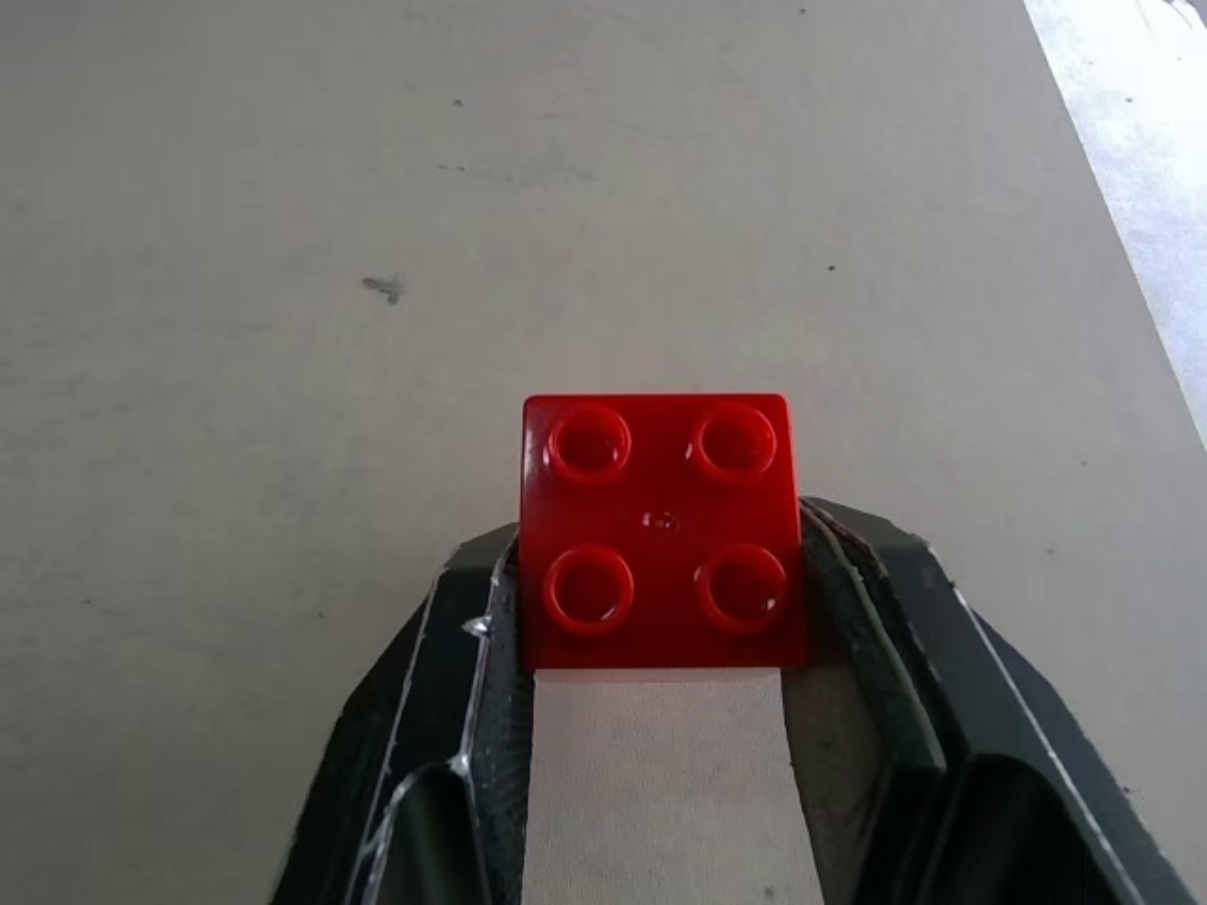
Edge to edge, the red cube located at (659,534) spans 31 mm.
